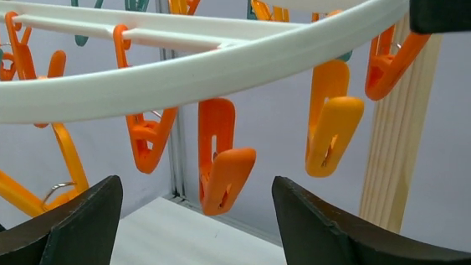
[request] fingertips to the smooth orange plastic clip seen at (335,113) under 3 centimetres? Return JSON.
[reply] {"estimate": false}
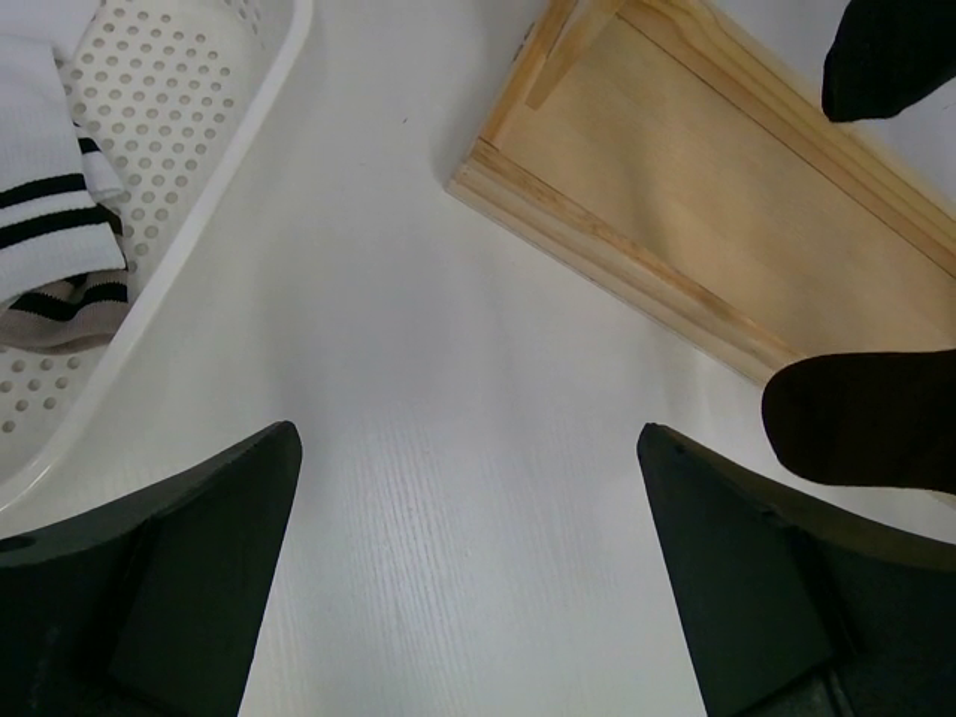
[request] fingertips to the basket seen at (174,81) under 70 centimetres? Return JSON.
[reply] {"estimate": true}
